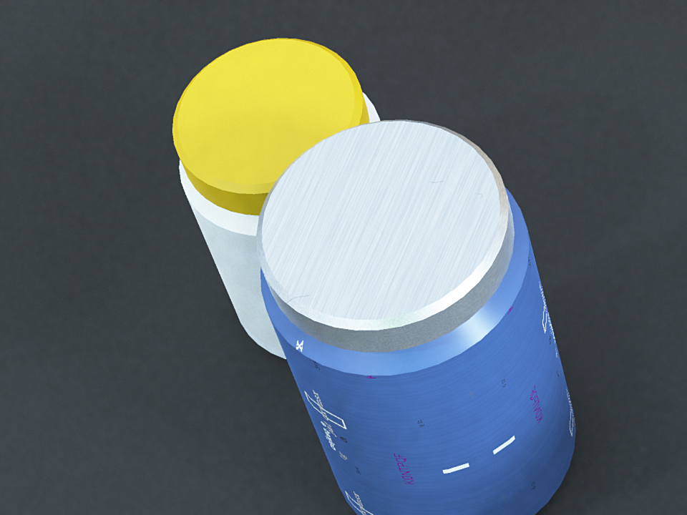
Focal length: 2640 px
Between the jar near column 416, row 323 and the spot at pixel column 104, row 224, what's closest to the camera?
The jar near column 416, row 323

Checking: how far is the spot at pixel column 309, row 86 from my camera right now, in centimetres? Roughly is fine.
Roughly 78 cm

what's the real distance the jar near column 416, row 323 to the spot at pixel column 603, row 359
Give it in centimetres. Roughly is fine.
Roughly 14 cm

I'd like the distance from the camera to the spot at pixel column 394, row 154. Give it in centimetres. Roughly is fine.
Roughly 73 cm

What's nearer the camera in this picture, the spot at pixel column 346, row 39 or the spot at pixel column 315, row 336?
The spot at pixel column 315, row 336

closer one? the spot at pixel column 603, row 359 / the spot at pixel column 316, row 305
The spot at pixel column 316, row 305

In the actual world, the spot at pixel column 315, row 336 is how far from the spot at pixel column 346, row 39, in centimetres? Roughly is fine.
Roughly 23 cm

